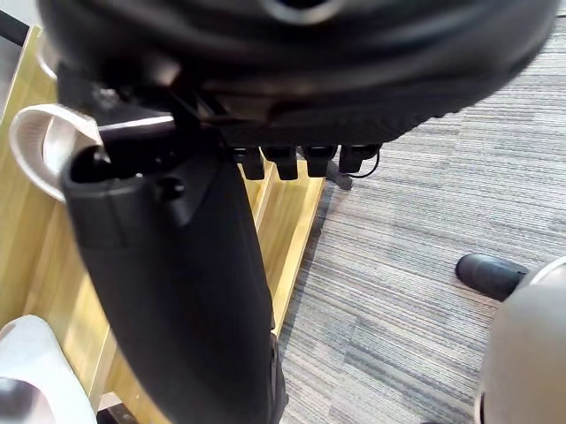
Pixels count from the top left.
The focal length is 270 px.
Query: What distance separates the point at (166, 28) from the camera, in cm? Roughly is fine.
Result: 4 centimetres.
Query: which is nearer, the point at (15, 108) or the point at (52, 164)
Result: The point at (52, 164).
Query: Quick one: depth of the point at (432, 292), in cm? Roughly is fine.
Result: 51 centimetres.
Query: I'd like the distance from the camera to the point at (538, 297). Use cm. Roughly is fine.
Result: 15 centimetres.
